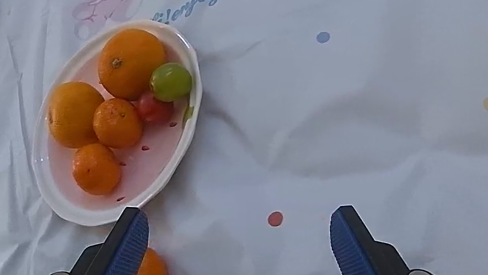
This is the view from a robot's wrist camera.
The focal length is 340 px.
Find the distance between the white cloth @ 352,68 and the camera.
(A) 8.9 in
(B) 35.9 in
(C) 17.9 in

A

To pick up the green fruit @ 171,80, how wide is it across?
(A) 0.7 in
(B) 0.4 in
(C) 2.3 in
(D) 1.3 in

D

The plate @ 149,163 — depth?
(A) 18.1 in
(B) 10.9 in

B

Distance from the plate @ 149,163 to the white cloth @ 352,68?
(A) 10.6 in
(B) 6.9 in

B

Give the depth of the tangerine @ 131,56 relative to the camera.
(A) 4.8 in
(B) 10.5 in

B

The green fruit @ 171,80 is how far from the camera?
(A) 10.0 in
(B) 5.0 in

A

